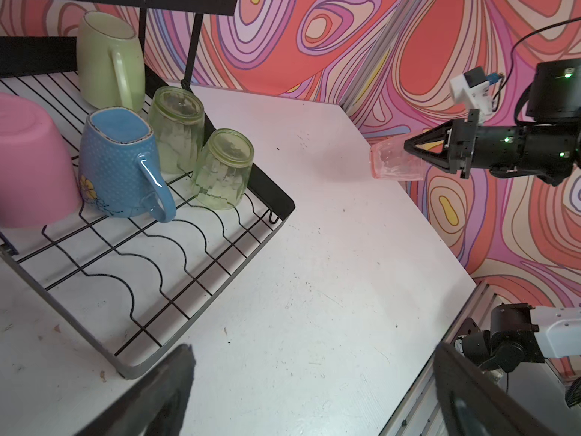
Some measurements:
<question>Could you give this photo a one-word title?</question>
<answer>Dishrack</answer>
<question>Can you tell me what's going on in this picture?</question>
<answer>Mugs and glasses sit upside down on a wire rack on a white surface, while a robot arm at the right has its gripper by a clear pinkish object near the surface's edge.</answer>
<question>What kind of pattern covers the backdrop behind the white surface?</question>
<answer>It has swirling, wavy bands and rounded shapes in pinks, oranges, yellows and other colours.</answer>
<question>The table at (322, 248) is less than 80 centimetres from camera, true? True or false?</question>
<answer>true</answer>
